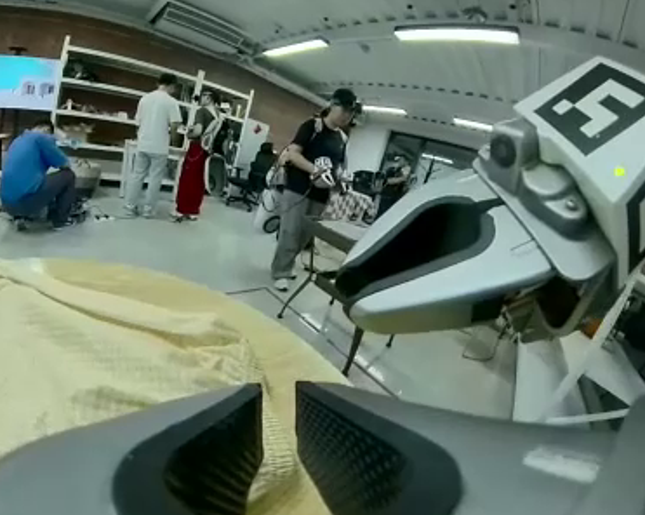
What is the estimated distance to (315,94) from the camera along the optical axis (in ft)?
17.43

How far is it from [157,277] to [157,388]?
19.7 centimetres

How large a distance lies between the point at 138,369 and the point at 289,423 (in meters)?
0.14

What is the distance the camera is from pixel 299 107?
5.46 m

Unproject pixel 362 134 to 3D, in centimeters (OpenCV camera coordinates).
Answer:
(97.1, -276.8, 572.7)

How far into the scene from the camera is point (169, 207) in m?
2.97

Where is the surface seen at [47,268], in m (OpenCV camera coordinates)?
(-0.350, 0.016, 0.226)

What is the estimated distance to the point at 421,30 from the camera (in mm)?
2041

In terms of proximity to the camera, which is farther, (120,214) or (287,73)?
(287,73)

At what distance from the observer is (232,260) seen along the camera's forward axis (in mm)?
2188

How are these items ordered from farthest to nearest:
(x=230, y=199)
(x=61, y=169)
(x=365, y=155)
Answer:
(x=365, y=155) → (x=230, y=199) → (x=61, y=169)

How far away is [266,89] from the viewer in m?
4.68

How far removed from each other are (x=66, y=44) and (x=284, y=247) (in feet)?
12.51

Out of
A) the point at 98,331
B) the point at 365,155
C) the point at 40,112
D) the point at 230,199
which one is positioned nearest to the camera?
the point at 98,331

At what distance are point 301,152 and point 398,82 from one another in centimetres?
369.6

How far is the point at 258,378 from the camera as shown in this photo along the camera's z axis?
0.23 meters

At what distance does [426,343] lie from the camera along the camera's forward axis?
1.96 m

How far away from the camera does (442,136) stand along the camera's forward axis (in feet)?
17.11

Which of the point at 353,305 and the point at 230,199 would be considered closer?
the point at 353,305

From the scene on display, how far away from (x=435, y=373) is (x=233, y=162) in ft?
14.34

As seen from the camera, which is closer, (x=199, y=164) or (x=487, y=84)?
(x=199, y=164)

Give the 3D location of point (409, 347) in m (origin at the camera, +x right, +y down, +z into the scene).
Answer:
(0.630, 0.631, 1.828)

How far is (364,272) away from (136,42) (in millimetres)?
5070
